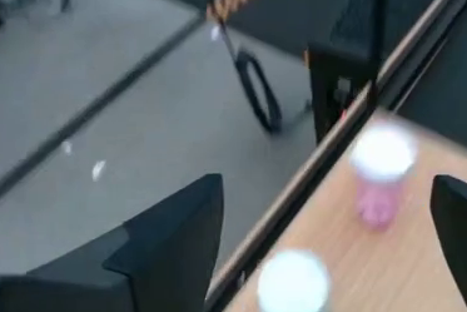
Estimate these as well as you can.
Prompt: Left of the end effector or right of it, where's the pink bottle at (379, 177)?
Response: Right

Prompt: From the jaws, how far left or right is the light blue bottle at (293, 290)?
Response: 0.9 cm left

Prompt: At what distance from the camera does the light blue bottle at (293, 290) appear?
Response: 14.5 cm

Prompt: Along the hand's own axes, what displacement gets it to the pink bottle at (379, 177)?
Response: 2.7 cm right / 2.2 cm down / 5.6 cm forward

